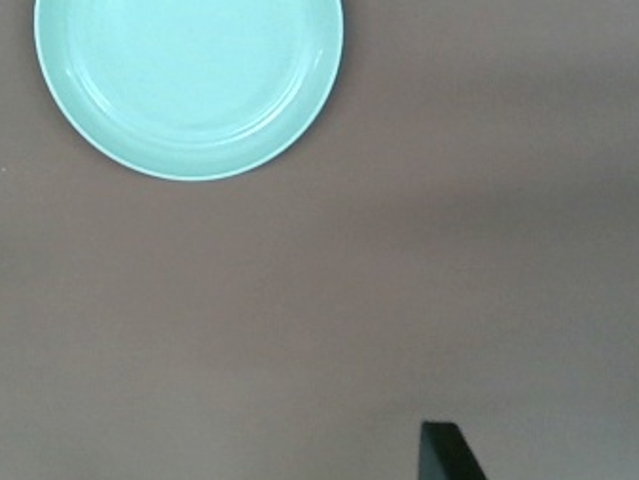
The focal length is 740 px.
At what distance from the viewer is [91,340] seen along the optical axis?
57.0 cm

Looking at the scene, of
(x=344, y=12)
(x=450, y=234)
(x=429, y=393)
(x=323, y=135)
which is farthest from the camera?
(x=429, y=393)

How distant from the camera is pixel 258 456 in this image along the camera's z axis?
629 millimetres

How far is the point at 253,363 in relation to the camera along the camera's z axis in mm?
590

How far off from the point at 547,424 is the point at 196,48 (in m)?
0.420

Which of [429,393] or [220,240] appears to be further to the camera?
[429,393]

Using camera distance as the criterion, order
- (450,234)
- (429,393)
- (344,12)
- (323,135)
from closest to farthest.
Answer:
(344,12), (323,135), (450,234), (429,393)

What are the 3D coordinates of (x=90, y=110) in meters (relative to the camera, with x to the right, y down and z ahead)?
(-0.155, -0.087, 0.480)

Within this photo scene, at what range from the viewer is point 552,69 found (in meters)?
0.515

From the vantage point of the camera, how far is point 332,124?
0.516 m

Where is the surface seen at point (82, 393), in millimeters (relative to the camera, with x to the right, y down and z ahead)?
(-191, 123, 589)

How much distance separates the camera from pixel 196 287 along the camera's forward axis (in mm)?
559

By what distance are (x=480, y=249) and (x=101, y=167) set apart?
0.944 feet

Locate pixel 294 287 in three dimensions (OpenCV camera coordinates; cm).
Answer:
(-2.0, 3.5, 56.6)

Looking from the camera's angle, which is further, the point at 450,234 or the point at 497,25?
the point at 450,234

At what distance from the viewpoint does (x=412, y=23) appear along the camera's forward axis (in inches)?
19.39

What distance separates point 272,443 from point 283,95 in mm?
296

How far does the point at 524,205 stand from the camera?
1.823 ft

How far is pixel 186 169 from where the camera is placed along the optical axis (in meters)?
0.498

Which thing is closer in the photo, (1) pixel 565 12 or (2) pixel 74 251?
(1) pixel 565 12

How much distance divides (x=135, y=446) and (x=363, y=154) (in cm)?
30.8

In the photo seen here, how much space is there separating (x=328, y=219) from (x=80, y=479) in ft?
1.019

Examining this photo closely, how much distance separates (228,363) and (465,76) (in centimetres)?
28.4
